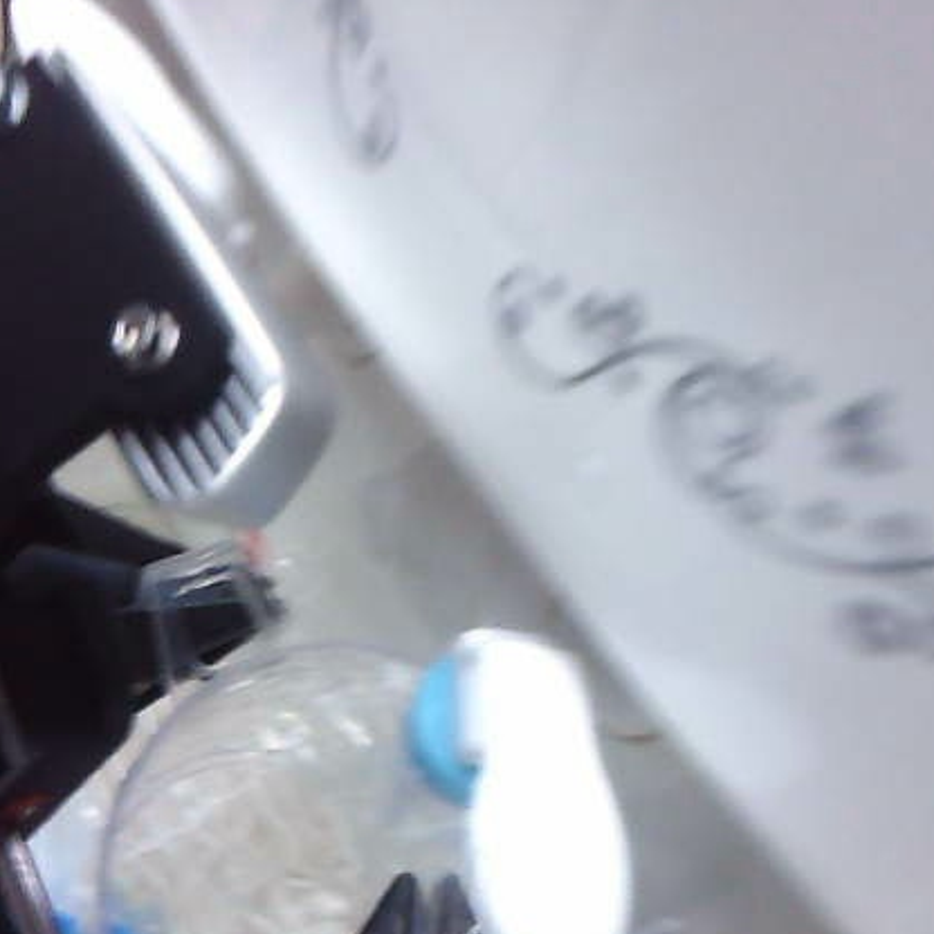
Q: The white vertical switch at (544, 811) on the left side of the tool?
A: No.
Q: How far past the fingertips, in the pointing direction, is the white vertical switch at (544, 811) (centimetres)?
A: Still 2.8 cm.
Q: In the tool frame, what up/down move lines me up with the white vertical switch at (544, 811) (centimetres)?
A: You'd move 2.4 cm down.
